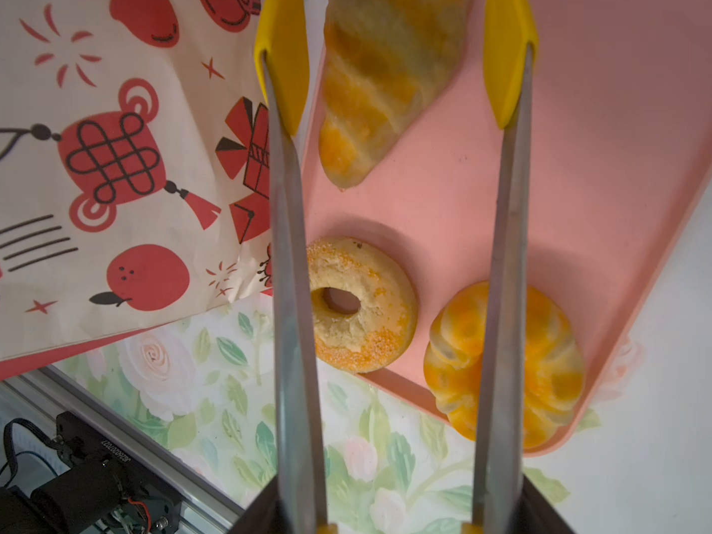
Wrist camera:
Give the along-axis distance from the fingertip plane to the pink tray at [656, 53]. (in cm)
roughly 13.3 cm

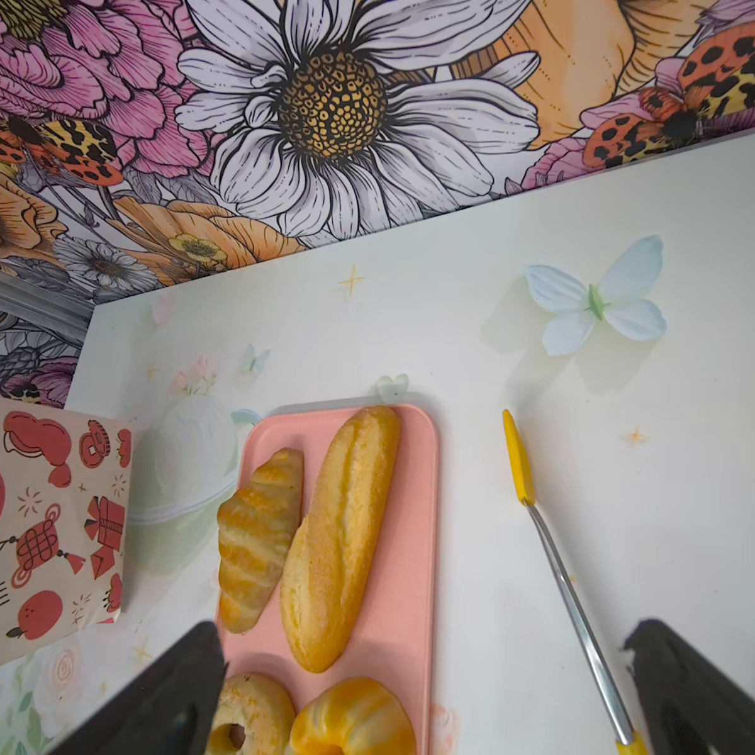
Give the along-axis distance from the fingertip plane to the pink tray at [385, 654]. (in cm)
roughly 14.7 cm

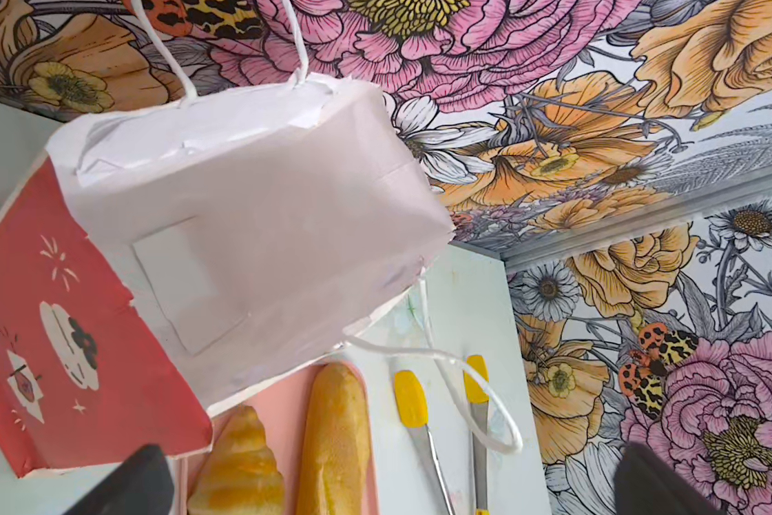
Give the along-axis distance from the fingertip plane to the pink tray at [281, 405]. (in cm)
roughly 27.3 cm

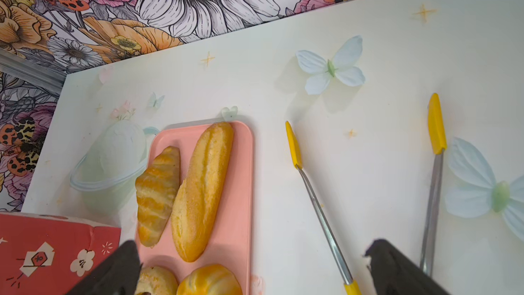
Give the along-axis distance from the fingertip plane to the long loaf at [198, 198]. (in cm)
roughly 19.6 cm

